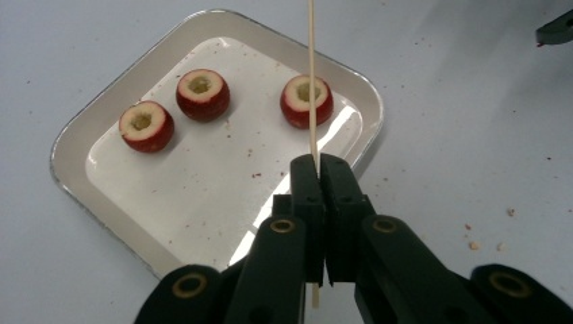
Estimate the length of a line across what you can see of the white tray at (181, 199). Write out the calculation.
True span ~ 15.0 cm
Edge pixels: (115, 232), (291, 40)
Apparent span = sqrt((291 - 115)**2 + (232 - 40)**2) = 260 px
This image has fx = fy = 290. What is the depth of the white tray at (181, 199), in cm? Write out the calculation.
Distance from the camera = focal length * true span / apparent span = 290 * 15.0 / 260 = 16.7 cm
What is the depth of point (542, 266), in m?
0.143
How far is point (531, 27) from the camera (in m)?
0.203
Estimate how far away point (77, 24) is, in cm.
23.0
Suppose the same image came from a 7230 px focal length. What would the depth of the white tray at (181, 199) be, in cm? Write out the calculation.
Distance from the camera = focal length * true span / apparent span = 7230 * 15.0 / 260 = 417.1 cm
